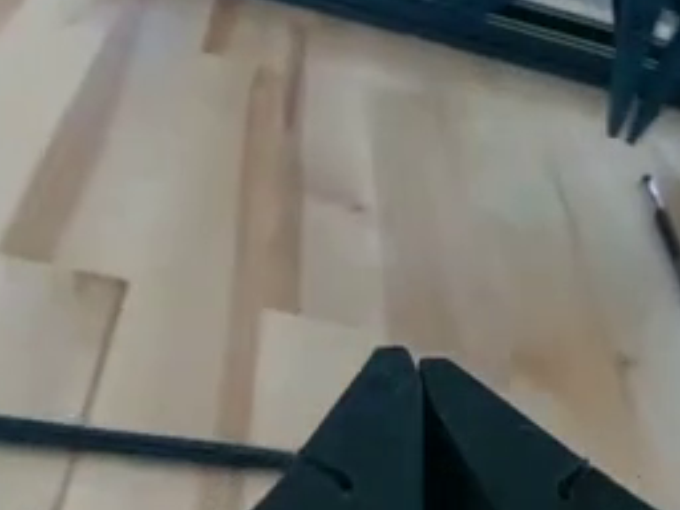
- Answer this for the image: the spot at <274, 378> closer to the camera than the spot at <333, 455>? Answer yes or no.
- no
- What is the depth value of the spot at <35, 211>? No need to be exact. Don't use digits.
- twenty-nine centimetres
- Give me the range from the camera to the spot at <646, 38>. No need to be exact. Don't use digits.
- thirty-five centimetres
